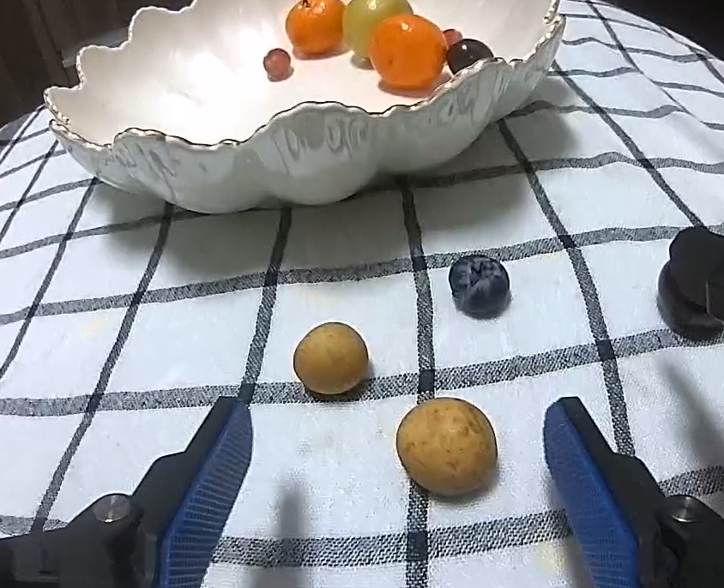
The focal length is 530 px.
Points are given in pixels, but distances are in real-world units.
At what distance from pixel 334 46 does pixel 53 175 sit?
8.36 inches

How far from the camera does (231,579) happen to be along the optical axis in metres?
0.128

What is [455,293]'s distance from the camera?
18.0cm

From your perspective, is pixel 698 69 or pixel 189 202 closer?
pixel 189 202

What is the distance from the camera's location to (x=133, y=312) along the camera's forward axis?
209 mm

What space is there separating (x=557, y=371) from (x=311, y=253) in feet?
0.361

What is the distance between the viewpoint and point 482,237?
0.208 metres

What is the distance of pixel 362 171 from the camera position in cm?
19.2

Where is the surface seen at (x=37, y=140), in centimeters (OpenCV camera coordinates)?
(-26.2, -11.9, 35.2)

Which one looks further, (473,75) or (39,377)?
(39,377)

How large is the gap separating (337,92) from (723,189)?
8.76 inches

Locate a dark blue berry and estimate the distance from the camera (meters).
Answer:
(479, 288), 0.175 meters

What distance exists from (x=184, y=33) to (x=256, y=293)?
0.241 meters

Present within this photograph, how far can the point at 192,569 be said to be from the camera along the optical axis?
0.265ft

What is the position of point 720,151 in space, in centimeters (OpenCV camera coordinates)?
(17.6, -6.9, 21.0)

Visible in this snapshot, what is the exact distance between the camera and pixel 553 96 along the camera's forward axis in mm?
273

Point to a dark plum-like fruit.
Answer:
(470, 55)

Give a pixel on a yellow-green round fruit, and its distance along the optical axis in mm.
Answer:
[374,16], 293 mm

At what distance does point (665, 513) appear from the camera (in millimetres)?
71

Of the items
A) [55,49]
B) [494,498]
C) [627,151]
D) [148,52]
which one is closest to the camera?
[494,498]
